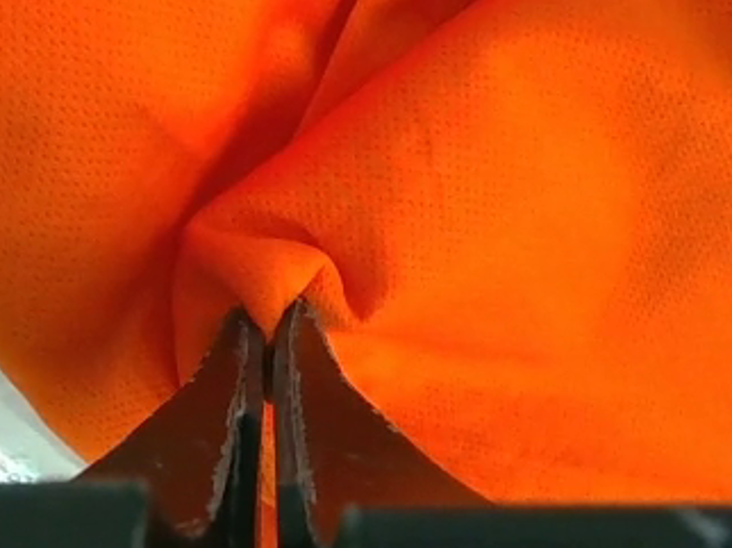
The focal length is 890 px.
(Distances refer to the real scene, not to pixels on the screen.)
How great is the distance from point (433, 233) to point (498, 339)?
31 millimetres

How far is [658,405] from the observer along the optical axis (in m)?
0.192

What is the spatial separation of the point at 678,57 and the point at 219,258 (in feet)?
0.277

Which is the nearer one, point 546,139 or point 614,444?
point 546,139

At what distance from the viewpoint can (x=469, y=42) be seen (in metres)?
0.149

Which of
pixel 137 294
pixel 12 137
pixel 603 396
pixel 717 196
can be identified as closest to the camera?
pixel 12 137

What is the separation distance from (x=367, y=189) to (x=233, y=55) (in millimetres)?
30

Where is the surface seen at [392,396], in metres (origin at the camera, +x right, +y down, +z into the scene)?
(0.004, 0.022, 0.164)

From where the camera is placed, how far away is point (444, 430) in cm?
17.5

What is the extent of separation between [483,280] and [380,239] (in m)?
0.022

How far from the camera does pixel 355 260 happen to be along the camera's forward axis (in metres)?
0.144

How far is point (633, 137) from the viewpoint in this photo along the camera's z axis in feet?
0.516

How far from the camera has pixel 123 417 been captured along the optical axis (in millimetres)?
148

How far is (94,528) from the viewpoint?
3.3 centimetres

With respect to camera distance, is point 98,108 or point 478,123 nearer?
point 98,108

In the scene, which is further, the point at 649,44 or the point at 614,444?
the point at 614,444

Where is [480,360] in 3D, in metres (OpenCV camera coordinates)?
(0.021, 0.016, 0.169)

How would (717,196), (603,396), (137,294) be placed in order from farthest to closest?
(603,396) → (717,196) → (137,294)

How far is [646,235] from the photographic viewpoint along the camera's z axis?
0.169 metres

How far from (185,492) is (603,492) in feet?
0.448

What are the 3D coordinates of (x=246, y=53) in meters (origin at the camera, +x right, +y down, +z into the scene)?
(-0.020, -0.036, 0.143)

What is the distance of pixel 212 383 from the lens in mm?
108

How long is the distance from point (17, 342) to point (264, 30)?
0.212 feet
